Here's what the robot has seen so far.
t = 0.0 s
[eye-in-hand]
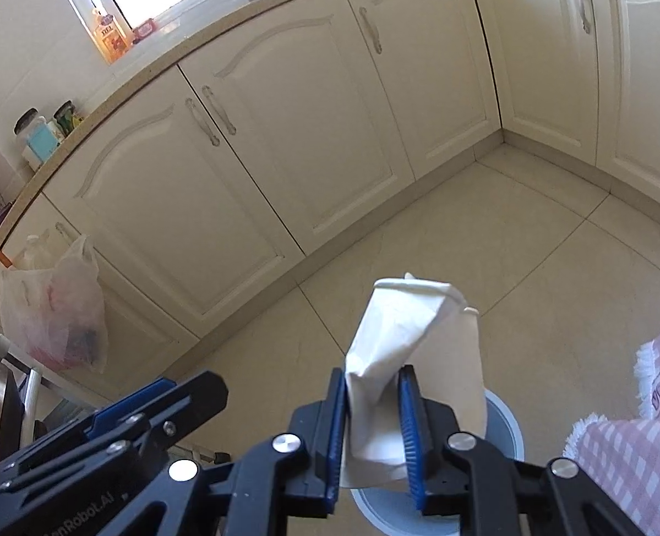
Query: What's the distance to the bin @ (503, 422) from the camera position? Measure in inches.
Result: 14.7 inches.
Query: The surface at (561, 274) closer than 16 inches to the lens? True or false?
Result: False.
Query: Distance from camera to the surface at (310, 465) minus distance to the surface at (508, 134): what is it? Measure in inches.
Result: -39.2 inches.
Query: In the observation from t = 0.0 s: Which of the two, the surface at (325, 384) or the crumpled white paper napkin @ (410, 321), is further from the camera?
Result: The surface at (325, 384).
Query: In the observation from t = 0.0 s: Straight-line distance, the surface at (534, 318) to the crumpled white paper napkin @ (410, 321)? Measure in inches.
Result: 28.5 inches.
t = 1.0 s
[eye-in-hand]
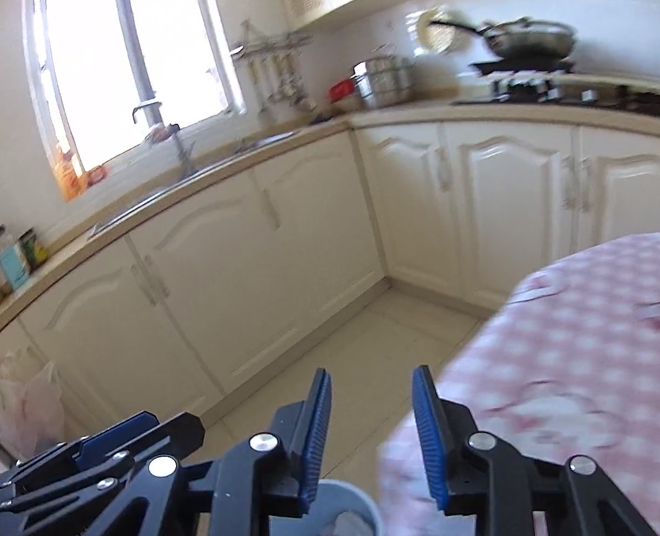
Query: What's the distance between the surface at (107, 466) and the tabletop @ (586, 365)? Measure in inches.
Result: 10.2 inches.
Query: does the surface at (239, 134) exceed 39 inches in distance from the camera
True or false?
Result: True.
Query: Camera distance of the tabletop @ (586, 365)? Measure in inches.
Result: 6.5 inches.
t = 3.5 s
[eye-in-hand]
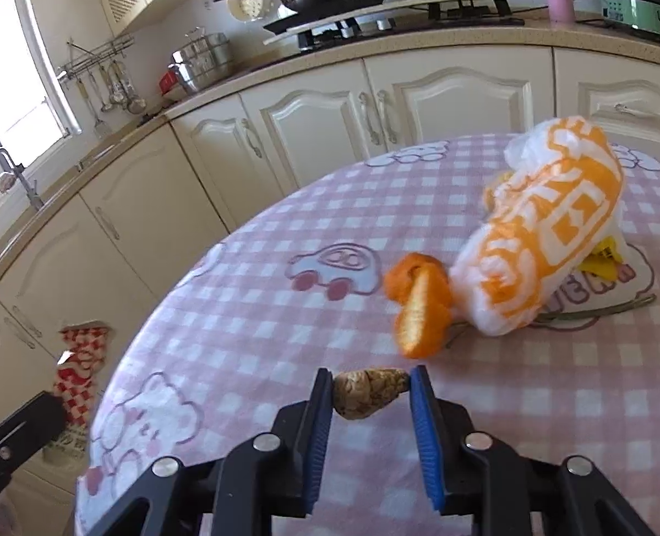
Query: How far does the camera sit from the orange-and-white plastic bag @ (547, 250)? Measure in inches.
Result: 4.1 inches.
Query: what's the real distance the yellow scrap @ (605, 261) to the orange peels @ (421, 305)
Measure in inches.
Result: 4.5 inches.
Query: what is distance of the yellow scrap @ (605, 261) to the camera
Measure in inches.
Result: 5.5 inches.
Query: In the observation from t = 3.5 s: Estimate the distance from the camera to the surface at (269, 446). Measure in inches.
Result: 3.0 inches.
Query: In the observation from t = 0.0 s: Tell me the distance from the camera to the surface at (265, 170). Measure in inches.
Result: 32.6 inches.
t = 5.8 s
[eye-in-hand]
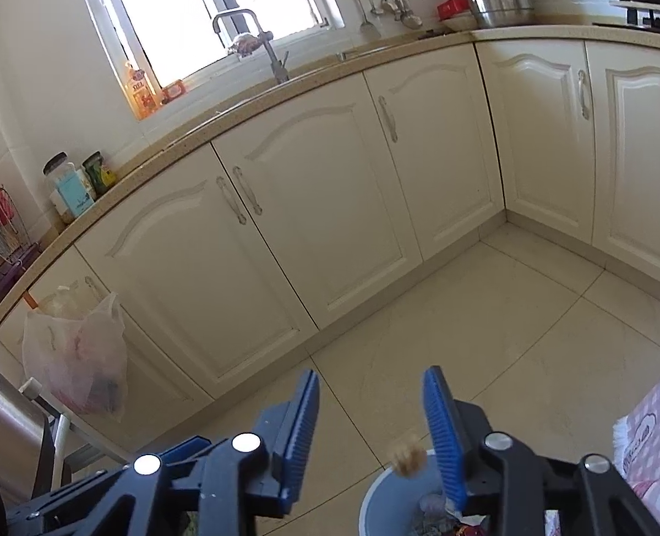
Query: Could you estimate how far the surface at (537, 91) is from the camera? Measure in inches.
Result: 29.9 inches.
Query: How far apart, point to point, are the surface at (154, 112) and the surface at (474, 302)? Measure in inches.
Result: 53.4 inches.
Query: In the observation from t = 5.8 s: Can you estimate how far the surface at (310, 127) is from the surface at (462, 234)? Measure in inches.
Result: 27.1 inches.
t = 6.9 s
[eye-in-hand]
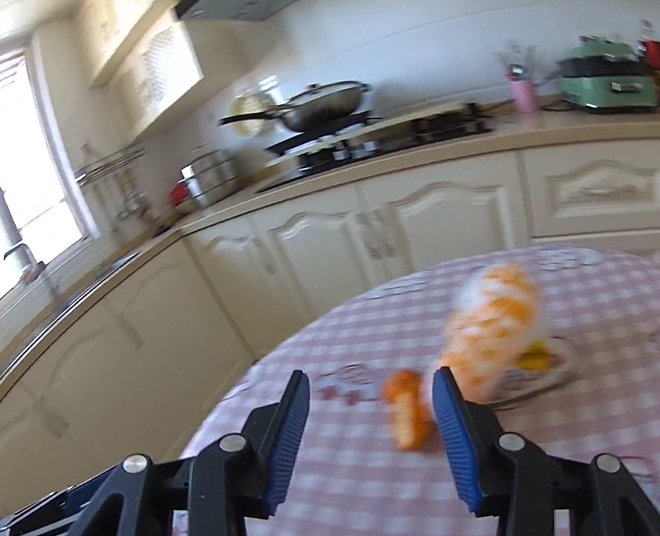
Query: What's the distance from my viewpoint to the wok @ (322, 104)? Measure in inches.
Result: 39.8 inches.
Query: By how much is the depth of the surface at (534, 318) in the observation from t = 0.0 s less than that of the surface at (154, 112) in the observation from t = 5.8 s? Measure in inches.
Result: 16.4 inches.
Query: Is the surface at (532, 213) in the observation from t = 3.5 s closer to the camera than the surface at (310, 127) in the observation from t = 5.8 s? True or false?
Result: True.
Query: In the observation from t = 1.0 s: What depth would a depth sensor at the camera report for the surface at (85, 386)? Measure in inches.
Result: 31.6 inches.
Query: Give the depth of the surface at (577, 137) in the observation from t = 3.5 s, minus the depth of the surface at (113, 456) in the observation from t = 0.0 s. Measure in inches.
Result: 2.1 inches.
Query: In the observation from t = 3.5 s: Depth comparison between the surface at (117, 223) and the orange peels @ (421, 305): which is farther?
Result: The surface at (117, 223).
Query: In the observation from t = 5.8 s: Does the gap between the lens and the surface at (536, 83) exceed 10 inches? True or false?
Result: True.
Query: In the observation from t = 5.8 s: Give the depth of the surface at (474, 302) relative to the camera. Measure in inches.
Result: 39.9 inches.
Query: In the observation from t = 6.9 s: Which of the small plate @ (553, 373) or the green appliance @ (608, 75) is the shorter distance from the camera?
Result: The small plate.
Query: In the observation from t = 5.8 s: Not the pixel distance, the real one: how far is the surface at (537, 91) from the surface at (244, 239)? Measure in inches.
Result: 36.9 inches.
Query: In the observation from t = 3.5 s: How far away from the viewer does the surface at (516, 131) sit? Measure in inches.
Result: 23.6 inches.
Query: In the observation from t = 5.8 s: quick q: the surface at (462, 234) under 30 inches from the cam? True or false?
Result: False.
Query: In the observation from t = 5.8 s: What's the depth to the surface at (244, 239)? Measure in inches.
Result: 33.9 inches.
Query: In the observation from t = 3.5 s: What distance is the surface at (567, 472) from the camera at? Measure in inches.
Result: 2.1 inches.
